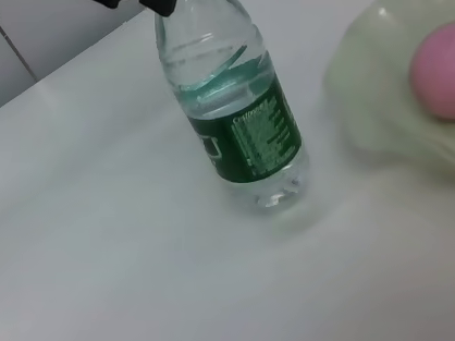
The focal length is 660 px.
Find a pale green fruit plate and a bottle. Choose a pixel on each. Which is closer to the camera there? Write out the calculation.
Pale green fruit plate: pixel (384, 120), depth ≈ 44.4 cm
Bottle: pixel (212, 55), depth ≈ 38.3 cm
Comparison: 38.3 < 44.4
Closer: bottle
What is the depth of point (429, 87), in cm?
42.6
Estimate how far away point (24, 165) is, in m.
0.671
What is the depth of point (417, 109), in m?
0.458
